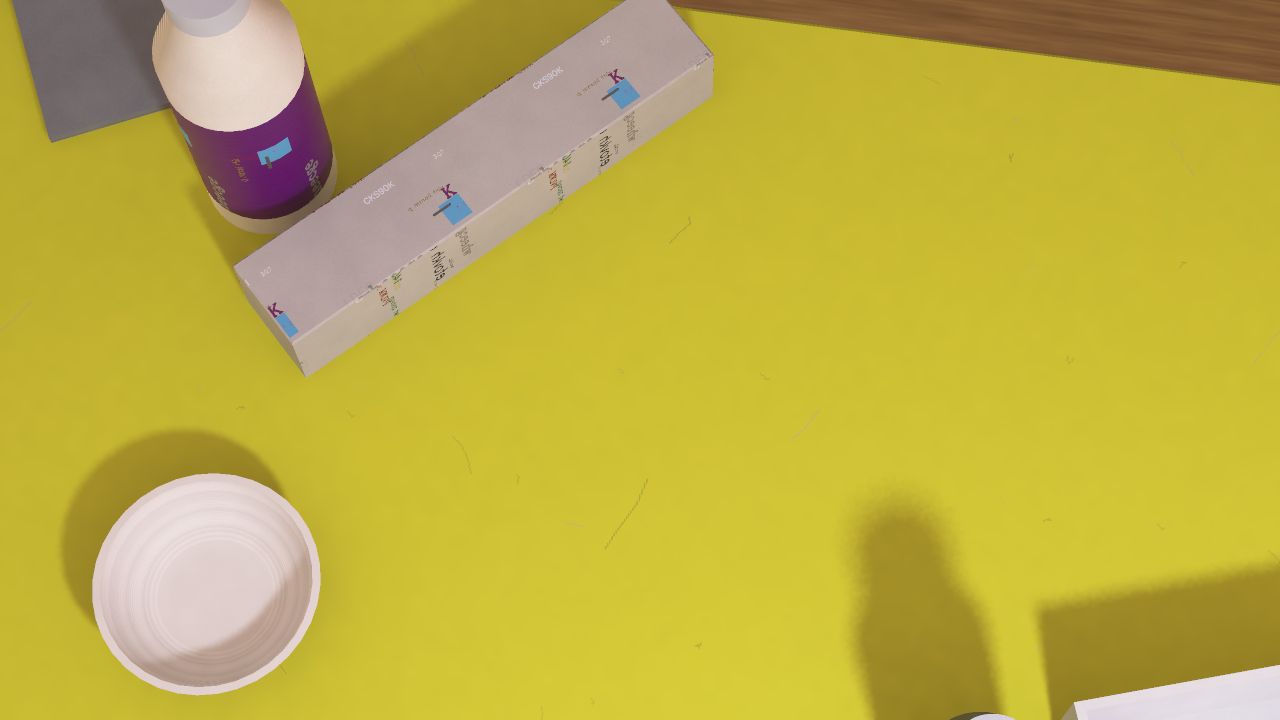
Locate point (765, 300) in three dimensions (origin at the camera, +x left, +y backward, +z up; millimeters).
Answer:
(-49, -954, 23)

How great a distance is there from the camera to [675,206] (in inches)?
38.12

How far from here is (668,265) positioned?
95.9 cm

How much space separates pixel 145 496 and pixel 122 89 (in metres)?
0.180

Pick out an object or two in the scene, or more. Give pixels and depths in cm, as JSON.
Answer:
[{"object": "bowl", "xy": [206, 584], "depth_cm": 91.2}]

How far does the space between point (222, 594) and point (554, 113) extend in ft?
0.732

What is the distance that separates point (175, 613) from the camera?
2.981 ft

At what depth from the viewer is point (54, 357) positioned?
949mm

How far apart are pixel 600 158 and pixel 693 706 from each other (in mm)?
219

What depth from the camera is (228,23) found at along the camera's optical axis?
0.830 metres

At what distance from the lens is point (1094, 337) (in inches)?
37.29

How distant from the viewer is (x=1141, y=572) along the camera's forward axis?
3.001ft

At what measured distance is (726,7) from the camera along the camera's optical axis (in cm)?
199.8

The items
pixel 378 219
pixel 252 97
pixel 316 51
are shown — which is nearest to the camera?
pixel 252 97

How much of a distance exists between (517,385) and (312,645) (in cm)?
12.7

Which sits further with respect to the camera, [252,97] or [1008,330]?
[1008,330]

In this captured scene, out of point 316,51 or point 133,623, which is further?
point 316,51

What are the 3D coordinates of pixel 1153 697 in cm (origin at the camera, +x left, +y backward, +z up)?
(-17.9, -84.8, -11.8)
